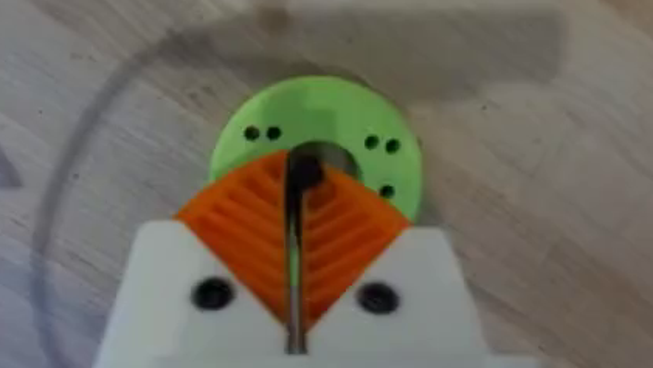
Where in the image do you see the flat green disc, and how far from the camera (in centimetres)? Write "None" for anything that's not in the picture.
<309, 109>, 22.6cm
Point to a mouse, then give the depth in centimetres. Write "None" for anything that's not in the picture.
None
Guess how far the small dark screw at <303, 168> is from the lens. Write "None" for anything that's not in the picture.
Roughly 18.4cm.
